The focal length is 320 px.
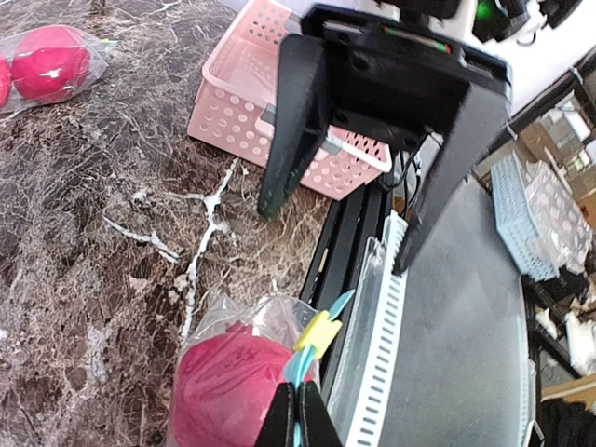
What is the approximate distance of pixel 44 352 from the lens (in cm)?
15.9

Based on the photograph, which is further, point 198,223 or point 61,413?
point 198,223

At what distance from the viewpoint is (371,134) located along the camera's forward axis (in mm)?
166

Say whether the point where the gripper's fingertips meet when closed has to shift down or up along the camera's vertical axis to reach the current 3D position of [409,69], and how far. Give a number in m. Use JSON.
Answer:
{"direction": "up", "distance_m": 0.118}

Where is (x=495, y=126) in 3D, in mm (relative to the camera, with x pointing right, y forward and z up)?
(79, 101, 38)

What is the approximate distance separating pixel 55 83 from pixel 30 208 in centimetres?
10.9

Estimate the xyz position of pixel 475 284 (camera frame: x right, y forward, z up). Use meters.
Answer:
(0.302, 0.455, -0.097)

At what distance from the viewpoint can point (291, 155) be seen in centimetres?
12.4

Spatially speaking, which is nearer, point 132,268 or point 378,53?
point 378,53

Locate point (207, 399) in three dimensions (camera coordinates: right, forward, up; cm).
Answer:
(-3.3, 11.0, -6.9)

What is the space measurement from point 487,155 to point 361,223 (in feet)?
1.517

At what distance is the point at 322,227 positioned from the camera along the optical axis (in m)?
0.344

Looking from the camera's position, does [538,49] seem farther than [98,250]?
Yes

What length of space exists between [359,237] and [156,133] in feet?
0.824

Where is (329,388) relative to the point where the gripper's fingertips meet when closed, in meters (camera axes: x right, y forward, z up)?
(0.032, 0.161, -0.089)

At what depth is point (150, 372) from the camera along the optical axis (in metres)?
0.192

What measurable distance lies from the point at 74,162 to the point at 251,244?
179 millimetres

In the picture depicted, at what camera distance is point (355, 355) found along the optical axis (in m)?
0.281

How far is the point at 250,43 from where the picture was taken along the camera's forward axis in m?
0.452

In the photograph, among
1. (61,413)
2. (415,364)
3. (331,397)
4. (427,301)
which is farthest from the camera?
(427,301)

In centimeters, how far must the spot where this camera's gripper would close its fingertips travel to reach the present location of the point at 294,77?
11.7

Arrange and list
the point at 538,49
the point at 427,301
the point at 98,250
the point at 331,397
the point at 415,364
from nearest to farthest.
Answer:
the point at 98,250
the point at 331,397
the point at 415,364
the point at 427,301
the point at 538,49

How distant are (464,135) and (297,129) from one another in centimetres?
6.5

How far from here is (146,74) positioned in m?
0.324

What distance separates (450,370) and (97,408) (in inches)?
14.74

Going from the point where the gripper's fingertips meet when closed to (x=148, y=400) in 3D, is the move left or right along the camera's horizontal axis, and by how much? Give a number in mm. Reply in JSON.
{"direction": "left", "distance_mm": 99}

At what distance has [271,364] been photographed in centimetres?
12.2
